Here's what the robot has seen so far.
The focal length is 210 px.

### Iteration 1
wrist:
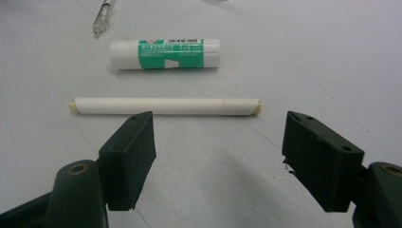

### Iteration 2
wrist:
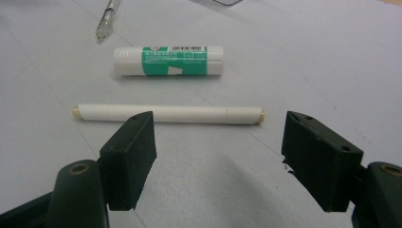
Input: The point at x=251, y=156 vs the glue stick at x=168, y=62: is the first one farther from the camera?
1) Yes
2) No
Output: 2) No
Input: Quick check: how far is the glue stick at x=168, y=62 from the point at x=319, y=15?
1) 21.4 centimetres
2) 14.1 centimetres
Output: 1) 21.4 centimetres
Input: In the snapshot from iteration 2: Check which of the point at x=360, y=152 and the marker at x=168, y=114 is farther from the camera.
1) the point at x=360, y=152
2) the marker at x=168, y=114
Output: 2) the marker at x=168, y=114
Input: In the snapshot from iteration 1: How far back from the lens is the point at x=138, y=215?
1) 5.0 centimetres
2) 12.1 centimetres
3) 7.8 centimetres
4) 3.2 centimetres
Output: 2) 12.1 centimetres
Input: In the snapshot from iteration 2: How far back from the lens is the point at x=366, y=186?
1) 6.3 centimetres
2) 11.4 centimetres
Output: 1) 6.3 centimetres
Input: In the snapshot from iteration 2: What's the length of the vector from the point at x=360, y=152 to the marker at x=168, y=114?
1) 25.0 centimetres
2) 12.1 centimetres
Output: 2) 12.1 centimetres
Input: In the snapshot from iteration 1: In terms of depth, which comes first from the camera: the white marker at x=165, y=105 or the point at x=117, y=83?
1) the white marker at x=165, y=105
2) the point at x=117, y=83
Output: 1) the white marker at x=165, y=105
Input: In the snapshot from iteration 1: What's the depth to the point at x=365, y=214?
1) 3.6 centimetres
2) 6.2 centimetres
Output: 2) 6.2 centimetres
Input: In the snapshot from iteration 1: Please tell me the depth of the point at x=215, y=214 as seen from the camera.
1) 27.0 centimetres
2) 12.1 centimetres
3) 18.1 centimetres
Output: 2) 12.1 centimetres
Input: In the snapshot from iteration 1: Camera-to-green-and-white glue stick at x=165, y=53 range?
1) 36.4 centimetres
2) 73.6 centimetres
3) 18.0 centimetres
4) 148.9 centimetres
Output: 3) 18.0 centimetres
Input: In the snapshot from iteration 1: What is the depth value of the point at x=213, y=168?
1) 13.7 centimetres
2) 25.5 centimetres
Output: 1) 13.7 centimetres
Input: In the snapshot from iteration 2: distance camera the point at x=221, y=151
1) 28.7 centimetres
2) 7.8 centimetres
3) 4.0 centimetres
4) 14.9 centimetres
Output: 4) 14.9 centimetres
